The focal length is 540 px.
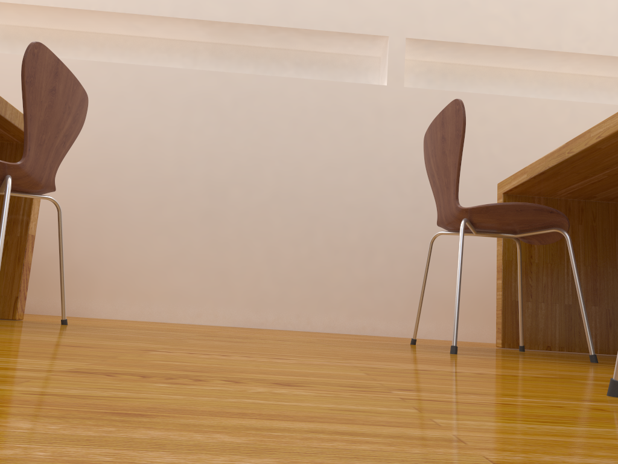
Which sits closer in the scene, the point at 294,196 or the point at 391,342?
the point at 391,342

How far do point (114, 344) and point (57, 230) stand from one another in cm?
170

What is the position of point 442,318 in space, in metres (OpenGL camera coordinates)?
(0.62, -0.40, -2.47)

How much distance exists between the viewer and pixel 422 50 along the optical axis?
2.78 m

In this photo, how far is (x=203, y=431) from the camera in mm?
314

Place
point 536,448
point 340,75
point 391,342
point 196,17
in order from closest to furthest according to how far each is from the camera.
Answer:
point 536,448 < point 391,342 < point 196,17 < point 340,75

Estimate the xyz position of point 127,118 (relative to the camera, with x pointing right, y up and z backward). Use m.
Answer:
(-0.86, 0.54, -2.53)

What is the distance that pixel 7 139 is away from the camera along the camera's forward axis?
1682mm

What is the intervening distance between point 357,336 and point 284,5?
5.40 feet

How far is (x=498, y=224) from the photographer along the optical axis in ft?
4.92

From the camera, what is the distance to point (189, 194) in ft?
8.17

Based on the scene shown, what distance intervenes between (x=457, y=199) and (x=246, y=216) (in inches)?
47.6

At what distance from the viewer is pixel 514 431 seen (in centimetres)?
37

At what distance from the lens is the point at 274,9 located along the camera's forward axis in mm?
2653

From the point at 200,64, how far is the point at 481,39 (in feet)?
4.74

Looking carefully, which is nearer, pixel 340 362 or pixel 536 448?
pixel 536 448

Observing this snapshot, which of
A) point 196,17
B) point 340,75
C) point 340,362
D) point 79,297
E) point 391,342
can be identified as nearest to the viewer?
point 340,362

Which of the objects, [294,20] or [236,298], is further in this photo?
[294,20]

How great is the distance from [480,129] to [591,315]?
1075mm

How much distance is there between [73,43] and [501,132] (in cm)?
224

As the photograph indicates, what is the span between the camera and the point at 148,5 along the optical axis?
8.59ft

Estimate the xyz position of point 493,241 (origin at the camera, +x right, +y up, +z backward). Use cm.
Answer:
(88, -5, -254)

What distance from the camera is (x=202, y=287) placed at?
2430mm
